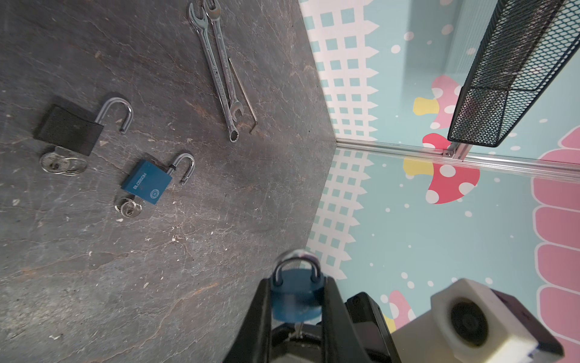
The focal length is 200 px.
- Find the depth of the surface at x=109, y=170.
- Maybe 0.200m.
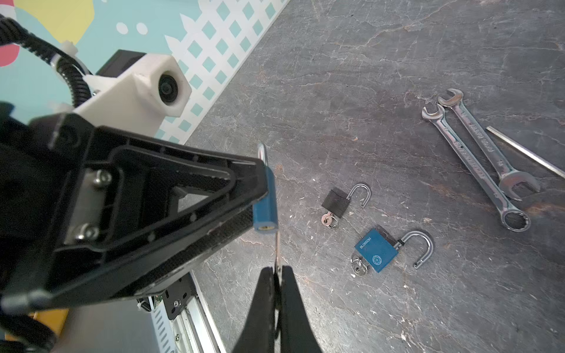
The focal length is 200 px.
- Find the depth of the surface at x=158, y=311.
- Maybe 0.394m.
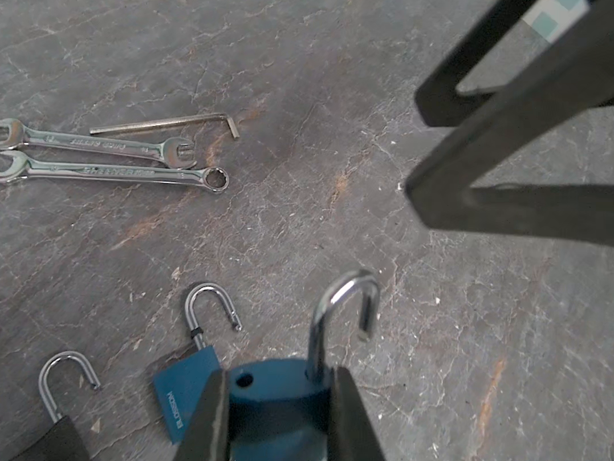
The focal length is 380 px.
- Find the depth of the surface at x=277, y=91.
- Maybe 0.357m.
